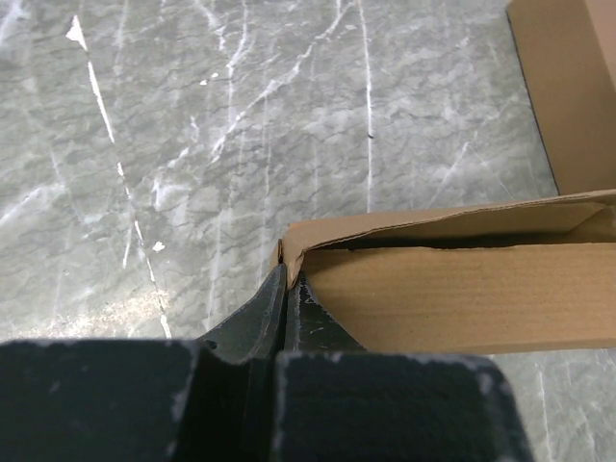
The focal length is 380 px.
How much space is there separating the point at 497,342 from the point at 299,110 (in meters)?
0.200

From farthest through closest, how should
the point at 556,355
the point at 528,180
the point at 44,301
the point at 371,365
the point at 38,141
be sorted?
the point at 528,180, the point at 556,355, the point at 38,141, the point at 44,301, the point at 371,365

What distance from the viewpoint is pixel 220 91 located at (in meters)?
0.268

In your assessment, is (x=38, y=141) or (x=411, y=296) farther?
(x=38, y=141)

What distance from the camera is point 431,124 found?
300 mm

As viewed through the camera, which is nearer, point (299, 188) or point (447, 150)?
point (299, 188)

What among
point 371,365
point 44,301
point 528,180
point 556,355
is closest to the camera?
point 371,365

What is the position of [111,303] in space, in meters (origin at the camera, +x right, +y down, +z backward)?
(-0.115, 0.041, -0.220)

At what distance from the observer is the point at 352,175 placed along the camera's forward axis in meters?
0.274

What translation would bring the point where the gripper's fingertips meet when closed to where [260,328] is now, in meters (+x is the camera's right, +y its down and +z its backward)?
(-0.005, 0.004, 0.063)

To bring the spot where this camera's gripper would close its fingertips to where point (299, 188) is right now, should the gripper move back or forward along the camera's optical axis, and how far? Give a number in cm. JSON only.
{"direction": "forward", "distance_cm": 11.4}

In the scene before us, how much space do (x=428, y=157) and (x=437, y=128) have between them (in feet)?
0.092

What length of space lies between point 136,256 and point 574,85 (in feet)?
1.129

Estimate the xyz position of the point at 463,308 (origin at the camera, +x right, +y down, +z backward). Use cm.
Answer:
(6.9, 3.3, -16.5)

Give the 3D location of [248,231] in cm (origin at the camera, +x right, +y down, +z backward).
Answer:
(-3.8, -0.1, -24.8)

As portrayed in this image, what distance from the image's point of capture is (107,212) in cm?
23.2

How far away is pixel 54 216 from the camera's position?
0.225 meters

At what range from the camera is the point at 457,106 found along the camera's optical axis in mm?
311

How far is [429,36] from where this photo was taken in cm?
32.3

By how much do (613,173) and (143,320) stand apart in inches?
13.22

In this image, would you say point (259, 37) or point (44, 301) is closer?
point (44, 301)

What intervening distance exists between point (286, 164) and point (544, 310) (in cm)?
17.6

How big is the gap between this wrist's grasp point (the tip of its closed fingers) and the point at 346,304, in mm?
26

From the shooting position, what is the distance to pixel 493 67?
1.081 ft

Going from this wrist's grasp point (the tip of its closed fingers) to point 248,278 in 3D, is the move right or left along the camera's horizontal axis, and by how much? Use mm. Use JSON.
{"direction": "left", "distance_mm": 31}

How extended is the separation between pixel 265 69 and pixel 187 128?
0.248 ft

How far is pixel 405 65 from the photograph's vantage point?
1.014 ft
